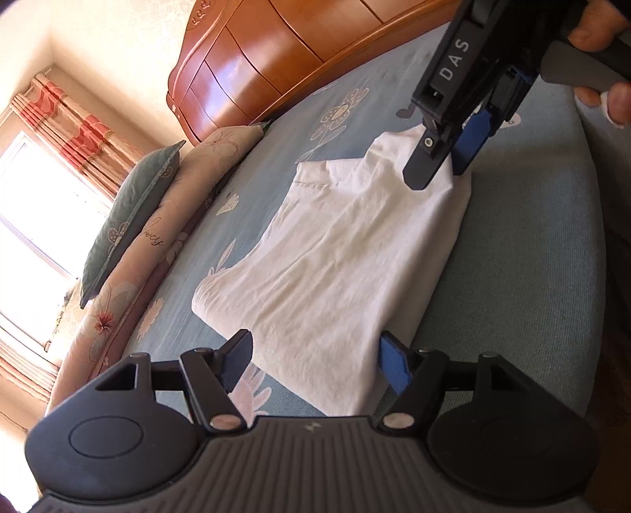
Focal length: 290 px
From the lens, the glossy wooden headboard seen at [276, 59] is about 0.82 meters away.
From where the picture was taken, the point at [233, 30] is about 0.77 meters away.
The point at [250, 80] sits 0.95 meters from the camera.
As the crow flies, the glossy wooden headboard seen at [276, 59] to the point at [251, 502] is 1.09 meters.
The distance between the lens and the point at [499, 283] is 0.14 meters.
From where the picture was taken, the point at [96, 112] is about 1.74 meters away.
The image puts the point at [203, 364] at a depth of 0.09 meters.
Comparing the point at [251, 502] with the point at [272, 28], the nearer to the camera is the point at [251, 502].
